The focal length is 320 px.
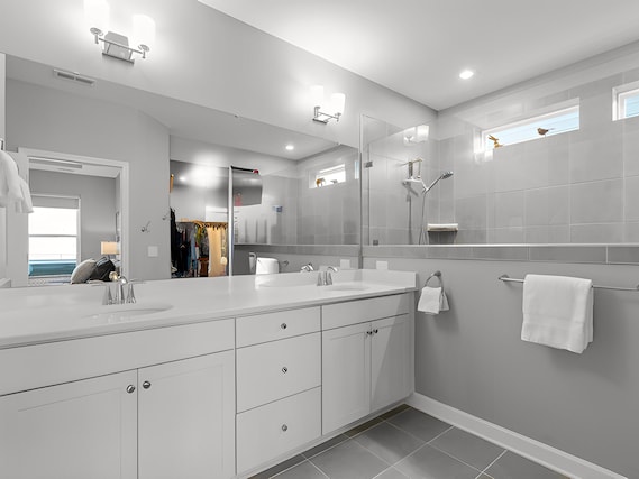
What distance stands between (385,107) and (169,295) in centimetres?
246

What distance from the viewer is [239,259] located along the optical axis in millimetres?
2045

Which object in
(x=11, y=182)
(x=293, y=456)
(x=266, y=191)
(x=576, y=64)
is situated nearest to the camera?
(x=11, y=182)

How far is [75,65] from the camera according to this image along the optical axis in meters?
1.51

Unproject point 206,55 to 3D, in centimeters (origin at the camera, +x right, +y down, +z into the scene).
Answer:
(-68, -111, 193)

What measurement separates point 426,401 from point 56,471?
2038 millimetres

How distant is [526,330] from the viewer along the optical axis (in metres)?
1.70

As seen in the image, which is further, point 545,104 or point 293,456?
point 545,104

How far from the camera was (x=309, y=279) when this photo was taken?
2454 mm

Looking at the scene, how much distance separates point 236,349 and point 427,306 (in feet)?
4.18

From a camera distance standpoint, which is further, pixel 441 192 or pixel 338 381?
pixel 441 192

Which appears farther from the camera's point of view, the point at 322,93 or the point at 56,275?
the point at 322,93

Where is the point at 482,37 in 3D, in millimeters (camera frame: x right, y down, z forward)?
(1156, -1437, 2319)

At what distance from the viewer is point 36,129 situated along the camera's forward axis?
1.40m

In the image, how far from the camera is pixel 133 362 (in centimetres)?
119

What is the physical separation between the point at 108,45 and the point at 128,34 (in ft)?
0.46

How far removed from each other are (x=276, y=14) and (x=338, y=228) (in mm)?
1513

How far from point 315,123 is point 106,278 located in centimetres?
174

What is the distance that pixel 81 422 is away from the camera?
1.09m

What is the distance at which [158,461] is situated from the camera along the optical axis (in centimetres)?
124

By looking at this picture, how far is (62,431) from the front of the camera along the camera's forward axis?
3.48 ft

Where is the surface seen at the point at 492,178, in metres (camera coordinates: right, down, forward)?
(1.54, -0.54, 2.91)

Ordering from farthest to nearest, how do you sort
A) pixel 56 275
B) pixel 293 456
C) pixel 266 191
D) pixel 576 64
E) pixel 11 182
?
pixel 576 64 > pixel 266 191 > pixel 293 456 > pixel 56 275 > pixel 11 182
